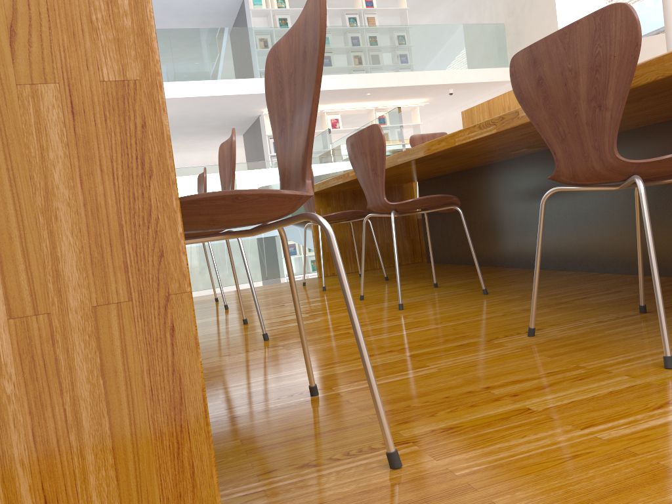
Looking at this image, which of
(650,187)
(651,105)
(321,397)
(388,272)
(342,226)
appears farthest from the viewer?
(342,226)

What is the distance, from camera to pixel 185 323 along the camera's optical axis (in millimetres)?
391

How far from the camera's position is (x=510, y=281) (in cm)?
251

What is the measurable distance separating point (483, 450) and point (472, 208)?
2.60 meters

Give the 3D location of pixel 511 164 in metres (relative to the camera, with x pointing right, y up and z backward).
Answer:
(0.88, 0.44, -2.91)

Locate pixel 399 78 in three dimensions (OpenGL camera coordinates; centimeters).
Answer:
(100, 270, -907)

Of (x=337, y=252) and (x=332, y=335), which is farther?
(x=332, y=335)

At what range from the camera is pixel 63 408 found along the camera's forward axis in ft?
1.21

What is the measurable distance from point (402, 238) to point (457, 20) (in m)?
8.74

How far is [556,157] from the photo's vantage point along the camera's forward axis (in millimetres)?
1345

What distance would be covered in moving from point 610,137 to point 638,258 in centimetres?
50

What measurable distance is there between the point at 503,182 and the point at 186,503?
2832mm

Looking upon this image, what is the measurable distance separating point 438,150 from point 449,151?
0.18 ft

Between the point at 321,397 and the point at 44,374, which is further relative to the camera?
the point at 321,397

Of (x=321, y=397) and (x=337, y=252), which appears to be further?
(x=321, y=397)

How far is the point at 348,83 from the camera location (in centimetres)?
880

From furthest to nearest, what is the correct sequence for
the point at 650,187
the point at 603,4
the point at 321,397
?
1. the point at 603,4
2. the point at 650,187
3. the point at 321,397

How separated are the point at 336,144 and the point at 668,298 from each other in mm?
4057

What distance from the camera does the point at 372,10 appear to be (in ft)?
33.5

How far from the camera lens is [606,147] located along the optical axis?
3.93 feet

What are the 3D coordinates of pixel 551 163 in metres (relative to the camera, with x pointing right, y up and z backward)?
(0.98, 0.40, -2.63)

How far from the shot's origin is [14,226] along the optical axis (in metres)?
0.36

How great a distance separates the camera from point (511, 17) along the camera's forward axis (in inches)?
377
